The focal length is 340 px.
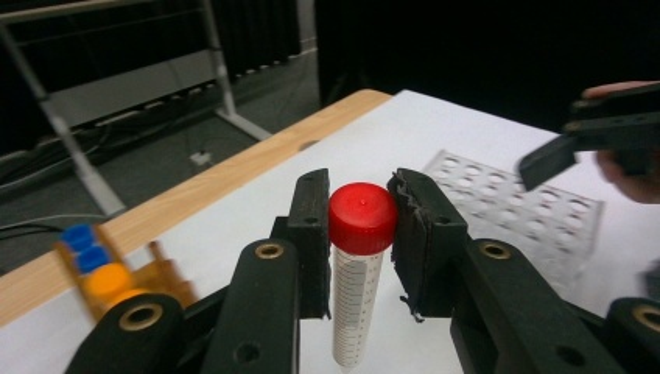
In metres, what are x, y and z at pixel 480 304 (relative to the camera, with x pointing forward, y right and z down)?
(0.062, 0.028, 0.022)

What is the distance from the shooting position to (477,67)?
1009 millimetres

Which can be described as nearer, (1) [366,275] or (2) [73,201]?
(1) [366,275]

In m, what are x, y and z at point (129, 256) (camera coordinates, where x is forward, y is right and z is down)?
(0.360, -0.215, 0.073)

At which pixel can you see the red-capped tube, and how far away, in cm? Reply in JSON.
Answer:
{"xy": [358, 257], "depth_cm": 9.4}

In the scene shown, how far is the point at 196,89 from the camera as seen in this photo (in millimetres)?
2174

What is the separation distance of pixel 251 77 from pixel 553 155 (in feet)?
7.980

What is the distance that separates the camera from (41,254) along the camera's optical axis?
1189mm

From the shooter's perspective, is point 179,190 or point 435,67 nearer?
point 179,190

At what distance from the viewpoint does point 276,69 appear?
2.511 m

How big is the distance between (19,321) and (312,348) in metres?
0.268

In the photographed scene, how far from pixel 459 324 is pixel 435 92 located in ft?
4.045

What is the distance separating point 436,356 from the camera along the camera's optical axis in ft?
0.892

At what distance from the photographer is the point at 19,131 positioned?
1.645m

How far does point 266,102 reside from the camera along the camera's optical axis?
208.6cm

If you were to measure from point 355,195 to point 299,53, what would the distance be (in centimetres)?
279.4

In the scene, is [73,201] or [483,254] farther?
[73,201]

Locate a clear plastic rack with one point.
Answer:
(517, 211)

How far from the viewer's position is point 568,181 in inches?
17.22
